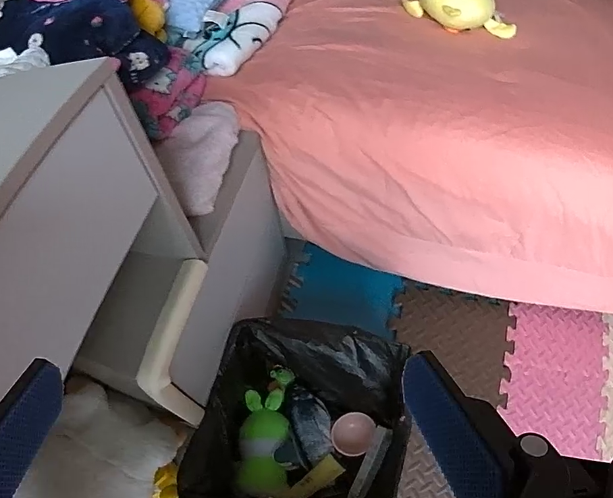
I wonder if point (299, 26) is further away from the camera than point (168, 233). yes
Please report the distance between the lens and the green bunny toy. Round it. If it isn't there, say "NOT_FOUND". Estimated at 65 cm.
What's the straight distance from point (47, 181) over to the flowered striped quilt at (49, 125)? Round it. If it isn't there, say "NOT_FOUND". NOT_FOUND
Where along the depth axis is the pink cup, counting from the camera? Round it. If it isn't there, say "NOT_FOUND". I'd estimate 66 cm.
